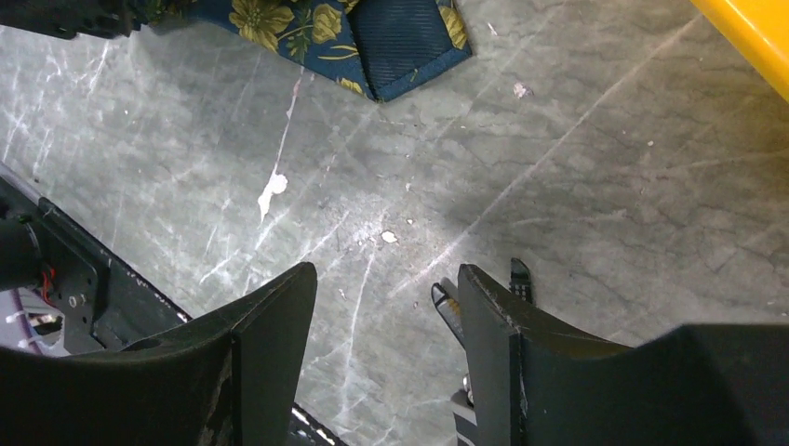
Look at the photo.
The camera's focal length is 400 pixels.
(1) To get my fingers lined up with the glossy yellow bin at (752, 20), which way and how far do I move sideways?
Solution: Right by 8.7 cm
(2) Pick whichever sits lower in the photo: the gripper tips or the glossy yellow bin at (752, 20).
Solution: The gripper tips
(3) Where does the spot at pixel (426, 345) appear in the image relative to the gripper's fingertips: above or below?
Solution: Below
